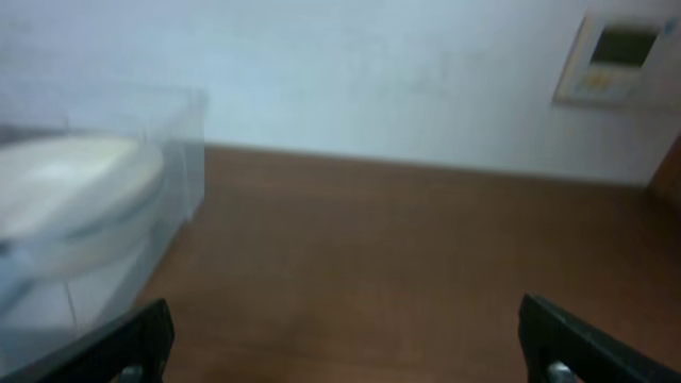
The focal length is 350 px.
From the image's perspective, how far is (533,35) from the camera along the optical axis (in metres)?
0.506

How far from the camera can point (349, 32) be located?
523mm

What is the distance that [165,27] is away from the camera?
53.7 centimetres

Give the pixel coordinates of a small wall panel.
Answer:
[615,53]

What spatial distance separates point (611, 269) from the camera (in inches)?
15.85

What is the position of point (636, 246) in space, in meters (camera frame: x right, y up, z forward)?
(0.393, -0.073, 0.449)

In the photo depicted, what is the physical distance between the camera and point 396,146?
0.606 meters

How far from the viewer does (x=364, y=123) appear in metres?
0.591

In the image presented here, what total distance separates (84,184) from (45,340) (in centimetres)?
20.5

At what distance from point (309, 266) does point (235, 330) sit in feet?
0.333

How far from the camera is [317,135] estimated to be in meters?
0.606

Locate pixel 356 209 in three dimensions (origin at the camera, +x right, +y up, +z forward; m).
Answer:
(0.027, -0.026, 0.473)

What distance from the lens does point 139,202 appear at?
0.318 meters

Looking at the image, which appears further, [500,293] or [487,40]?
[487,40]

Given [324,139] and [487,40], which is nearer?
[487,40]

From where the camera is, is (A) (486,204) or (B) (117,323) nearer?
(B) (117,323)

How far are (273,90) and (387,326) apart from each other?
16.52 inches

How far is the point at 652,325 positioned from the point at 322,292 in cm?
32.2
